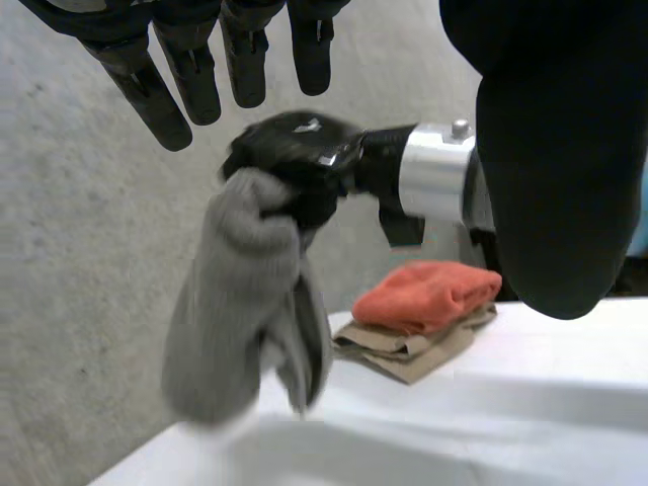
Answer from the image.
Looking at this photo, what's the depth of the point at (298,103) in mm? 974
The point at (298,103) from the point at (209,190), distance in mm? 350
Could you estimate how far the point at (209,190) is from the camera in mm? 778
